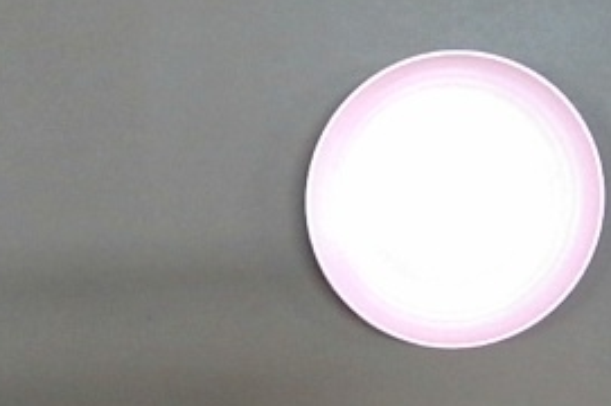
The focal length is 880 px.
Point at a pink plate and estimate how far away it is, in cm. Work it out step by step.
Pixel: (456, 177)
Endpoints: (307, 199), (603, 199)
Size in the image = 603 - 307 = 296 px
Actual size ≈ 19.6 cm
Distance = focal length * actual size / size in the image = 880 * 19.6 / 296 = 58.3 cm
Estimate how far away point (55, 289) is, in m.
0.62
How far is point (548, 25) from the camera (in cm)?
57.6
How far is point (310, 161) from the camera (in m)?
0.59
